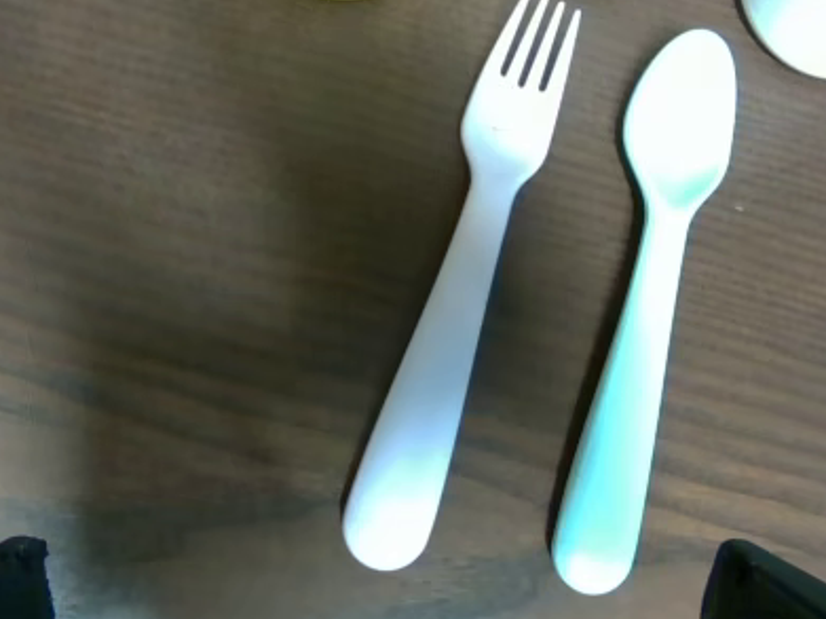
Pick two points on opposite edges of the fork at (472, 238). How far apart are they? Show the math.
True size ≈ 16.7 cm
Edge pixels: (372, 567), (546, 0)
Size in pixels = sqrt((546 - 372)^2 + (567 - 0)^2) = 593 px
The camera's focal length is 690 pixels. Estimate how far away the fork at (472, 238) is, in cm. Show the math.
Depth = focal length * true size / size in pixels = 690 * 16.7 / 593 = 19.4 cm
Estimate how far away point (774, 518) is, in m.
0.192
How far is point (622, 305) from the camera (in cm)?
19.4
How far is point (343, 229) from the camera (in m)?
0.184
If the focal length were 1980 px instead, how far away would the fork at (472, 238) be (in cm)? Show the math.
Depth = focal length * true size / size in pixels = 1980 * 16.7 / 593 = 55.8 cm
